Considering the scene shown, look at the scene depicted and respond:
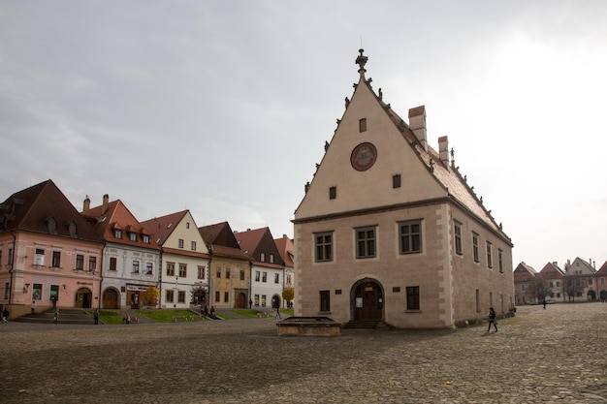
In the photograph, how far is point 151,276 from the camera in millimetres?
61469

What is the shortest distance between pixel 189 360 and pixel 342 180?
21360mm

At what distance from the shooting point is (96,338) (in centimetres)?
2564

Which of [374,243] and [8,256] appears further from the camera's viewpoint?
[8,256]

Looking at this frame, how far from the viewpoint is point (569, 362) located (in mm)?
13562

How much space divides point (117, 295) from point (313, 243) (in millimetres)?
31560

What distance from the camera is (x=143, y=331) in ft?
104

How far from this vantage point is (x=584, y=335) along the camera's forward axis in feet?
70.6

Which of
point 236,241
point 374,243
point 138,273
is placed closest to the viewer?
point 374,243

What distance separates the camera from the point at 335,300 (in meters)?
33.7

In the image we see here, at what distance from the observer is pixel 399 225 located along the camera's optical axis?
32094 mm

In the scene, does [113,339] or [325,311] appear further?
[325,311]

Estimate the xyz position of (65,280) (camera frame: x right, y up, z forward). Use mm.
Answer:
(-23911, -7889, 52094)

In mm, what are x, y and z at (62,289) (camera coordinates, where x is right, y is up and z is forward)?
(-24043, -8708, 51750)

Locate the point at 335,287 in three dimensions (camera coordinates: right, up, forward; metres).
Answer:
(2.12, -5.56, 33.78)

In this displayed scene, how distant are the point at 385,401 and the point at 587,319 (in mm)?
30438

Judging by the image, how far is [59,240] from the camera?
52.1 m

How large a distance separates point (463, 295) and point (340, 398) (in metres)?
23.9

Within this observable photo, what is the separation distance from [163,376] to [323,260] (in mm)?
22580

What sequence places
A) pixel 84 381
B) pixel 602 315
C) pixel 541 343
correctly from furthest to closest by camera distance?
1. pixel 602 315
2. pixel 541 343
3. pixel 84 381

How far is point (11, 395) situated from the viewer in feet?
33.4

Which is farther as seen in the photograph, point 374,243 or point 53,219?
point 53,219

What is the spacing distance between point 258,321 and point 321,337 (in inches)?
1067
